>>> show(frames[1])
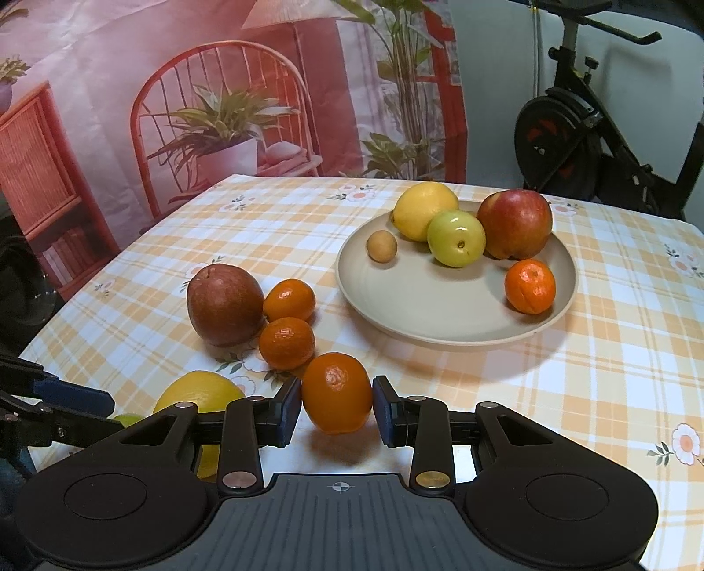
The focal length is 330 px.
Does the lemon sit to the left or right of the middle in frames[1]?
left

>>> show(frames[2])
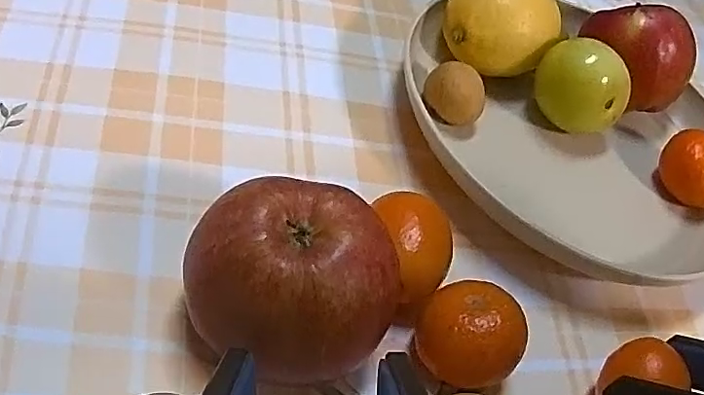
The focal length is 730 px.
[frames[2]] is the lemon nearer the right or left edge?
right

